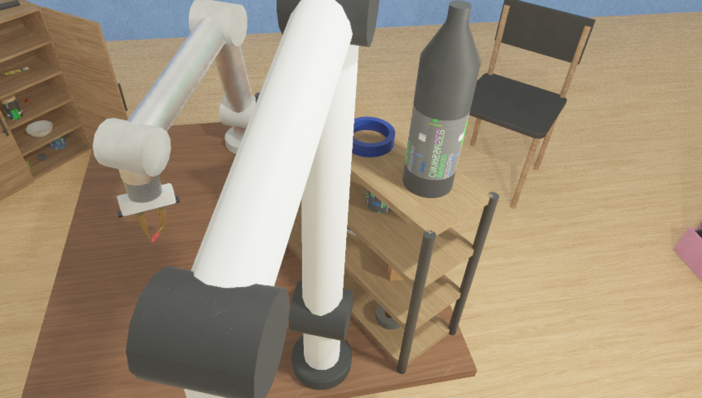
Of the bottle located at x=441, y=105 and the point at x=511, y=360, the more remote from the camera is the point at x=511, y=360.
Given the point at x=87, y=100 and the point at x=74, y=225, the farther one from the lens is the point at x=87, y=100.
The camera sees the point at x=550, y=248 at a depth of 2.39 m.
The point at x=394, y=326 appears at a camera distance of 1.12 m.
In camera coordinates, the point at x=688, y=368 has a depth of 1.96 m.
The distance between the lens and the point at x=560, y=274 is 2.28 m.
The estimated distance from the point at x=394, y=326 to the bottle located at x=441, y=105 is 0.56 m.
